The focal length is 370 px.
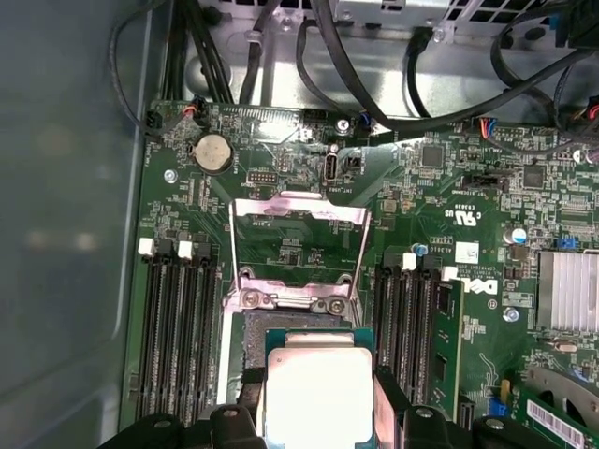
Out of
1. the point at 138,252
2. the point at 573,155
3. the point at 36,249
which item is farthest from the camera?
the point at 573,155

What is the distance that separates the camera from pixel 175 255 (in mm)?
200

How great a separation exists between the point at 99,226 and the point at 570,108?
269 millimetres

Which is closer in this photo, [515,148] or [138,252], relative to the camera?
[138,252]

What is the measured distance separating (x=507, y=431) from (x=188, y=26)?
0.250m

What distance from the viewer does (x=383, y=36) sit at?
0.226 m

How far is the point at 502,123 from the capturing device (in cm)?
21.1

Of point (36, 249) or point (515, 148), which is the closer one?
point (36, 249)

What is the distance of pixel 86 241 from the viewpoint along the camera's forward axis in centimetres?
16.2

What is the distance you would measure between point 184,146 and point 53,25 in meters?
0.087

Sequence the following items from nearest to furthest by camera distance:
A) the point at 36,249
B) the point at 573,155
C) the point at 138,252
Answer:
1. the point at 36,249
2. the point at 138,252
3. the point at 573,155

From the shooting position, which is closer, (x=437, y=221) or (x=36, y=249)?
(x=36, y=249)

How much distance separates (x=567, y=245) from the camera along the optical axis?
0.656 feet

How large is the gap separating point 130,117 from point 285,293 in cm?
11.9

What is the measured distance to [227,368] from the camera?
0.663ft

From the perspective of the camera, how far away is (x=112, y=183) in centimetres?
18.2

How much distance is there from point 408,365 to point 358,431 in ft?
0.217

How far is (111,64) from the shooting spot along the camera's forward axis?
0.169 meters

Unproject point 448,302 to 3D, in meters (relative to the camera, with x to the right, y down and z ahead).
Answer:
(0.075, 0.037, 0.184)

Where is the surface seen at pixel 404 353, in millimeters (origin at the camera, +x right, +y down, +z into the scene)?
(58, 68, 200)

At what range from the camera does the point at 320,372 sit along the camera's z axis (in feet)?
0.478

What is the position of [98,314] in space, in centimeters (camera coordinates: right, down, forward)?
(-9.5, 4.2, 17.7)

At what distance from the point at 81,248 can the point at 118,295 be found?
4.5cm
